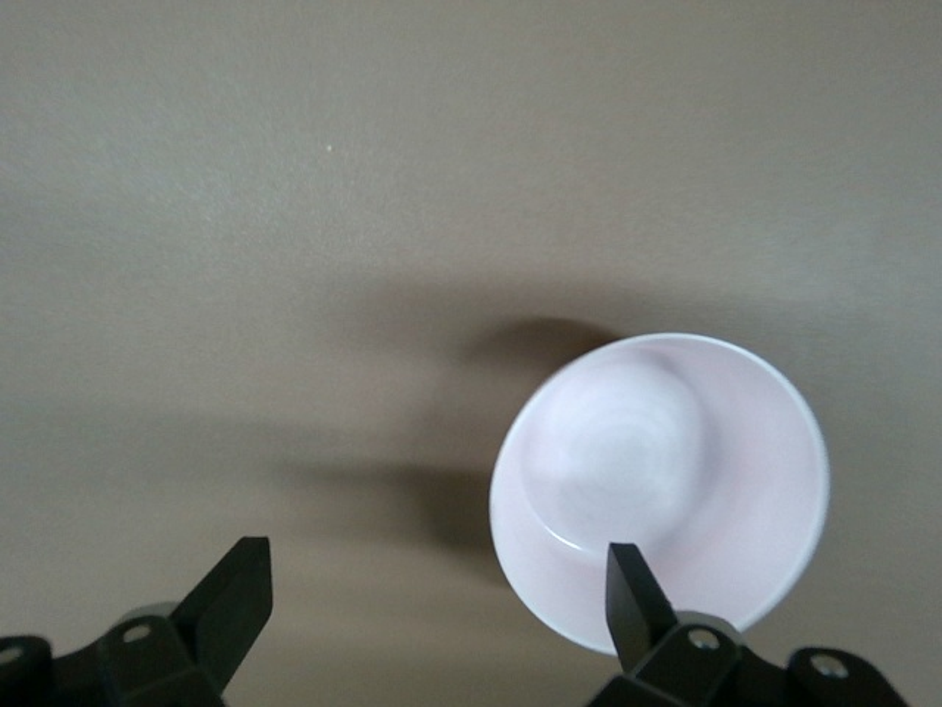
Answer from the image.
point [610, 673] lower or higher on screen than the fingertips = lower
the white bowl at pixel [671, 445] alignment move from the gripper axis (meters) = right by 0.092; up by 0.020
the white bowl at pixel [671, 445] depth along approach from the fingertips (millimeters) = 75
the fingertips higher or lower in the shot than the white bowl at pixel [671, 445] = lower
